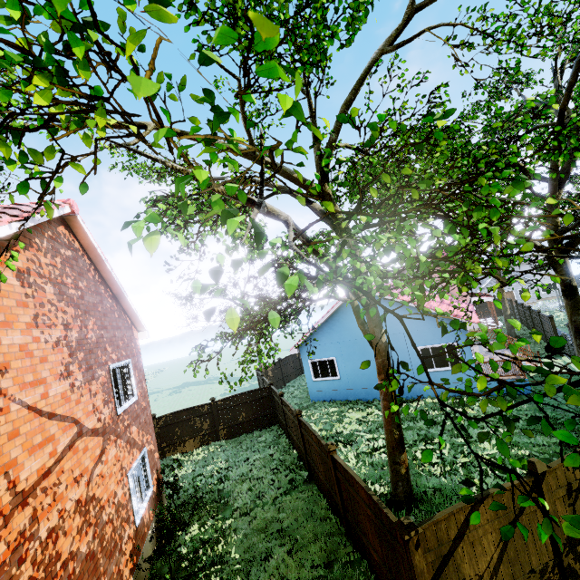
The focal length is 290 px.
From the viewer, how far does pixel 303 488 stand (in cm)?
1034

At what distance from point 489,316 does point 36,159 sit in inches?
1695

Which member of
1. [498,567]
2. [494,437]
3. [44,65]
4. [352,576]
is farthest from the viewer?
[494,437]

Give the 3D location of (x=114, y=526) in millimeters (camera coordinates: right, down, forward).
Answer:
(-4027, 5443, 6660)

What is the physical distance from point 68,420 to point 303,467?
9.13m

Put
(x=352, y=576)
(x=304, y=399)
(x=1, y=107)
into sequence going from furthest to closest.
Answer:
(x=304, y=399) → (x=352, y=576) → (x=1, y=107)

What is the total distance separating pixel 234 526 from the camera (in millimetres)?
9211

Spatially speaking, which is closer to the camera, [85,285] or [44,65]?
[44,65]

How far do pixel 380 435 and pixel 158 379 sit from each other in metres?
51.1

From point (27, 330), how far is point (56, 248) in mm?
2361

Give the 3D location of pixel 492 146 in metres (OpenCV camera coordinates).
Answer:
(3.17, -2.25, 4.54)

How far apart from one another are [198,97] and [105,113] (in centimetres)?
89

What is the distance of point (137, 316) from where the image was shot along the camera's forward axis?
11008mm

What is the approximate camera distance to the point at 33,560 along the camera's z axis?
4148 mm

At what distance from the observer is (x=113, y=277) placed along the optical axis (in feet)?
30.0

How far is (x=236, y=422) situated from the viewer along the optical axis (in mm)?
16406

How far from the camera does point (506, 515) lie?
5.07m

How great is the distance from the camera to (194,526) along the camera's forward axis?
31.2 ft

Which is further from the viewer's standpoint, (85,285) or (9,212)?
(85,285)

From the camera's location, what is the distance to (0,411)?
4.08 meters

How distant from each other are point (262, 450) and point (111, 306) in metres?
9.41

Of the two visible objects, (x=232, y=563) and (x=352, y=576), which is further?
(x=232, y=563)

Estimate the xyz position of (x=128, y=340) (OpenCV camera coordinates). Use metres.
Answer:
(-5.73, 1.78, 10.27)
